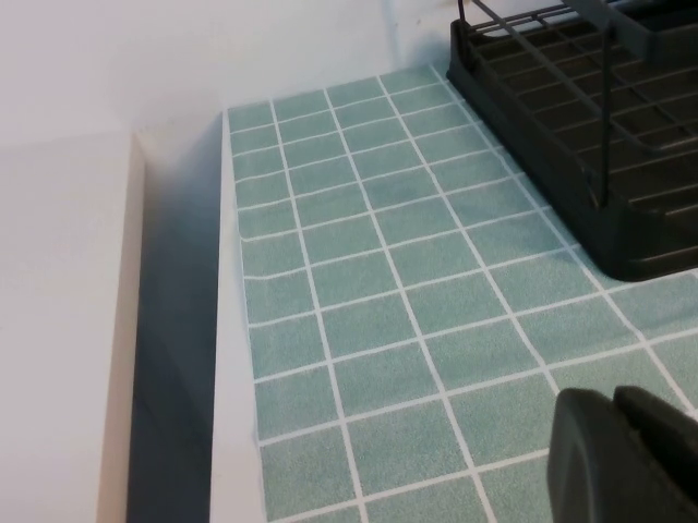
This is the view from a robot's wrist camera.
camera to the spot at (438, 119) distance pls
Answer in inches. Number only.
22
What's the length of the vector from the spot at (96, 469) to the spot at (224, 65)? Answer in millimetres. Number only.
414
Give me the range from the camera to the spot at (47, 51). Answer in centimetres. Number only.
60
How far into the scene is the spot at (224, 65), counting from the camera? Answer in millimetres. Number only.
629
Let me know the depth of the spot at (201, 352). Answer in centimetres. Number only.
83
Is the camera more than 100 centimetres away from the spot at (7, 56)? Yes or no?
no
